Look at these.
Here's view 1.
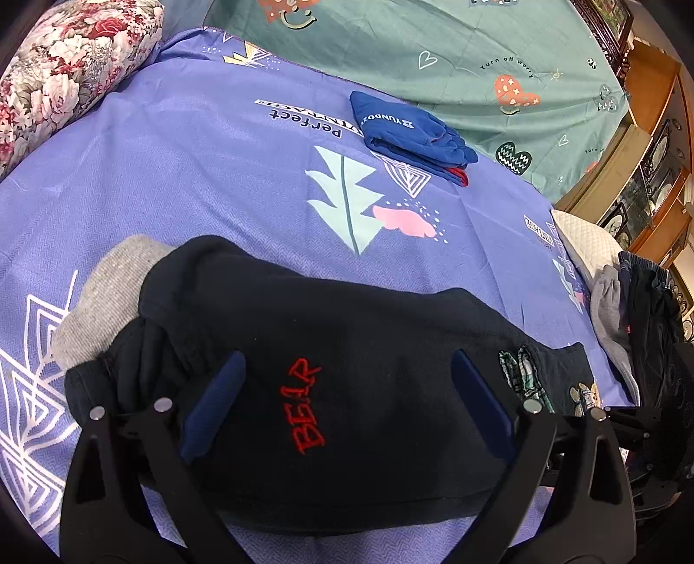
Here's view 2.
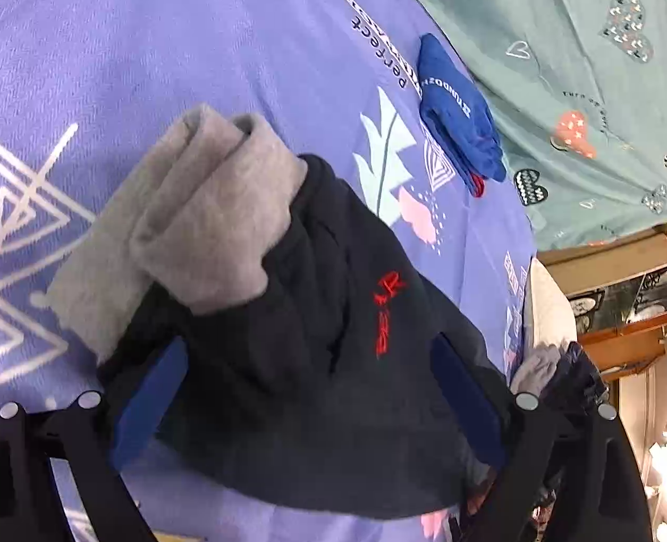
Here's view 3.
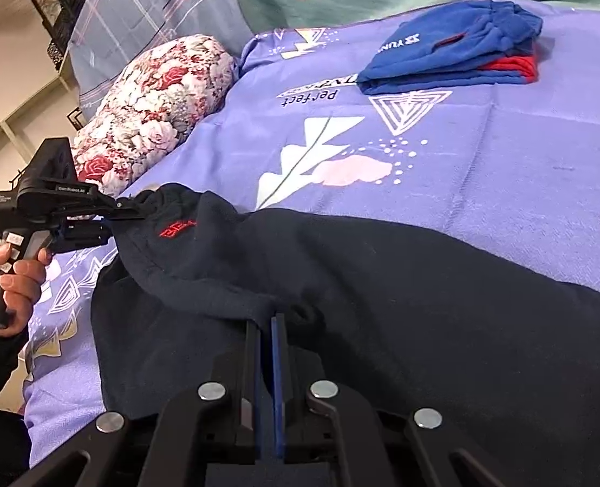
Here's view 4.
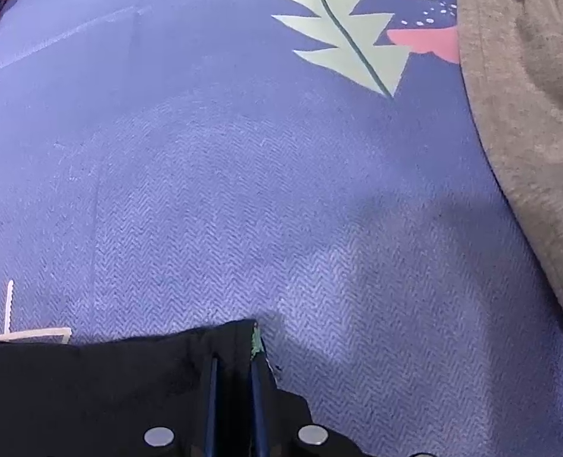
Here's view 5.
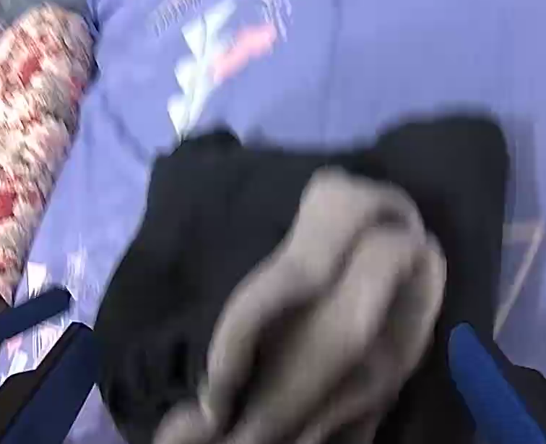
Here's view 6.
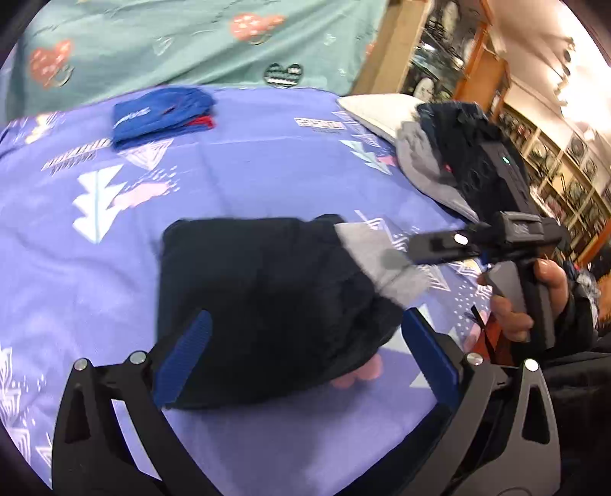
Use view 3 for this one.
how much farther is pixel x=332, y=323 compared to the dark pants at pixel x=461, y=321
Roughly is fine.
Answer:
2 centimeters
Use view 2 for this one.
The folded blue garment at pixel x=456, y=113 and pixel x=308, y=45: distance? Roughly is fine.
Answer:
25 centimeters
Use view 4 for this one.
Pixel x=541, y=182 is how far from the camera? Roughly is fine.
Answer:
15 centimeters
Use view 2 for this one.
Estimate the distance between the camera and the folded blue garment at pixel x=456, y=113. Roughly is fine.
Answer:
38 centimeters
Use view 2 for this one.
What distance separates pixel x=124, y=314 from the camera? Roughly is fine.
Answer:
10 centimeters
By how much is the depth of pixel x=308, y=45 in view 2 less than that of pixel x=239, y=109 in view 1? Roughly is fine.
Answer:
6 centimeters
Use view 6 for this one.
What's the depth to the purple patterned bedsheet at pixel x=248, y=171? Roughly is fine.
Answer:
38 centimeters
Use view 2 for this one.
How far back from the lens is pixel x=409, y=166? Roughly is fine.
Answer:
35 centimeters
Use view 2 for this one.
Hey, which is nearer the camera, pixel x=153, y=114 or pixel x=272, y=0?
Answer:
Pixel x=153, y=114
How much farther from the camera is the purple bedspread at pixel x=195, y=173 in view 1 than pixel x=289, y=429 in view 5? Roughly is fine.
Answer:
3 centimeters
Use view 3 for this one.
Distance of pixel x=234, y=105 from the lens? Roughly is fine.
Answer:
62 centimeters
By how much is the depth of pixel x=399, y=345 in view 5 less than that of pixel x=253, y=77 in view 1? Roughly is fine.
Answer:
16 centimeters
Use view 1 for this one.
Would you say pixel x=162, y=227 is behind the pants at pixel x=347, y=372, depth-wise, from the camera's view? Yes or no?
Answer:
Yes
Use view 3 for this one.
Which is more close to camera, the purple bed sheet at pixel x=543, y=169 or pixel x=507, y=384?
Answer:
Pixel x=507, y=384
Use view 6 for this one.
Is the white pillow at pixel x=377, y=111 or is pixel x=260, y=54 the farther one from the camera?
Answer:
The white pillow at pixel x=377, y=111
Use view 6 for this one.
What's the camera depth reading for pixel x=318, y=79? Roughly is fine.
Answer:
75 centimeters
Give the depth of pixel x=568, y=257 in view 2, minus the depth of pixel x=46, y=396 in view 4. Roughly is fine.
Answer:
96 centimeters
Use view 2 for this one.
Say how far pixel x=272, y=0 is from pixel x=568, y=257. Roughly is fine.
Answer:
135 centimeters
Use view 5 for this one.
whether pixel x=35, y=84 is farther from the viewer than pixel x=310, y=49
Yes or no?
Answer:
Yes
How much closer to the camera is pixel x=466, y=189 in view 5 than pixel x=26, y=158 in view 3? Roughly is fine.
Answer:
165 centimeters
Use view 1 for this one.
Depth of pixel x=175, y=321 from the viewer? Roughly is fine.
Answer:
11 centimeters
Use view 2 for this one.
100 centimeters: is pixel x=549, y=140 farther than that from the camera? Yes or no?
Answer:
No
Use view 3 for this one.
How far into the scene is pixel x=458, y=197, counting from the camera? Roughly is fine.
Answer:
23 centimeters
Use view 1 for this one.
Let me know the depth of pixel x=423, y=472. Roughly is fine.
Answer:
11 centimeters
